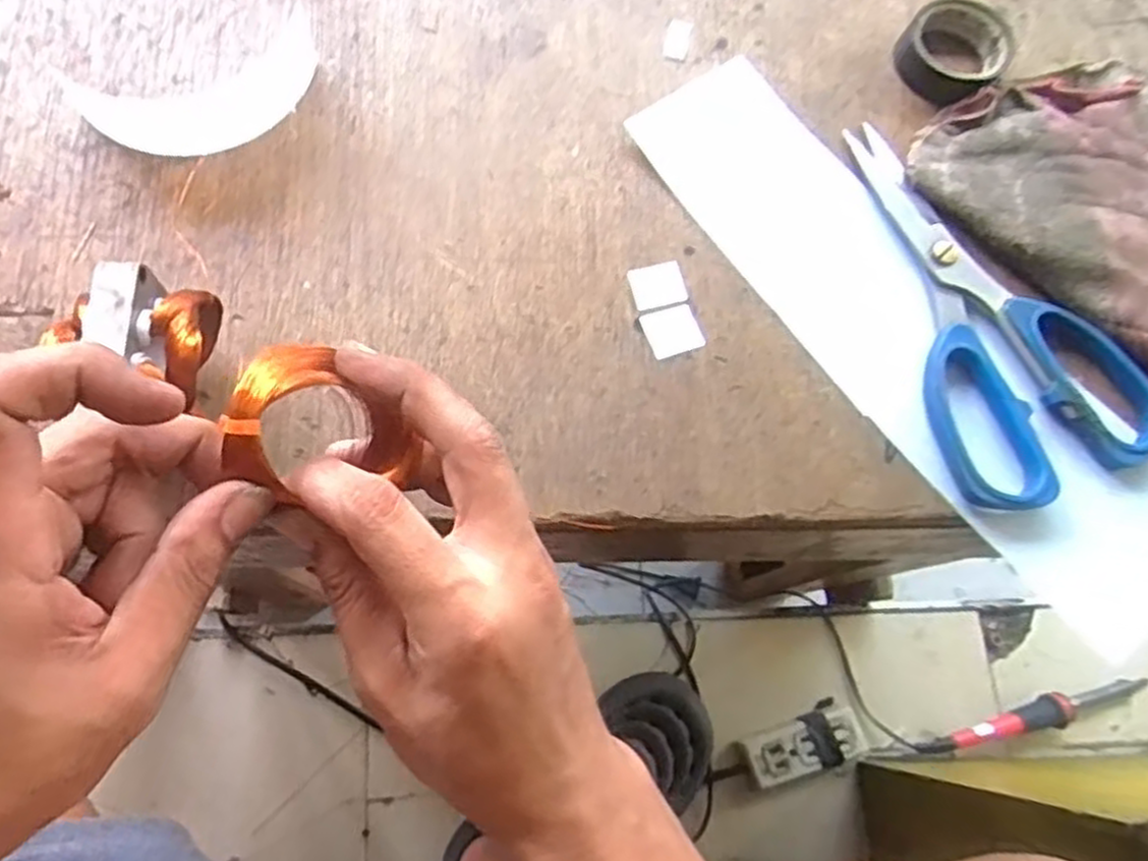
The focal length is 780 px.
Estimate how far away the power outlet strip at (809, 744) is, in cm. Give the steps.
Opposite edges: (748, 772), (857, 724)
Real span ~ 11.0 cm
Span in pixels = sqrt((857 - 748)**2 + (772 - 724)**2) = 119 px
Distance = focal length * real span / span in pixels = 780 * 11.0 / 119 = 72.1 cm
